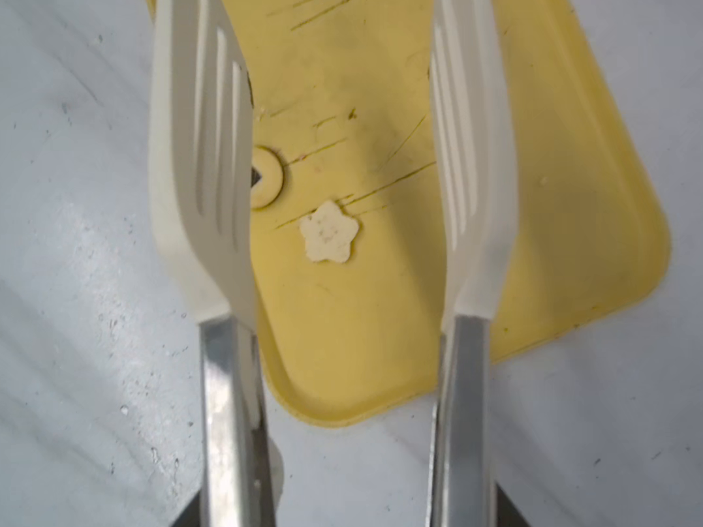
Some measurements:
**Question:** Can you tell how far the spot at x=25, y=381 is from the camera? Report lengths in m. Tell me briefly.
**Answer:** From the lens, the spot at x=25, y=381 is about 0.219m away.

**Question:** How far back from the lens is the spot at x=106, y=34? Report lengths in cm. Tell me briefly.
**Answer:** Measured from the camera, the spot at x=106, y=34 is 24.1cm away.

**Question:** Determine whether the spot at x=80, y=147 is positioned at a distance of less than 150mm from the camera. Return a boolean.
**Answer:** False

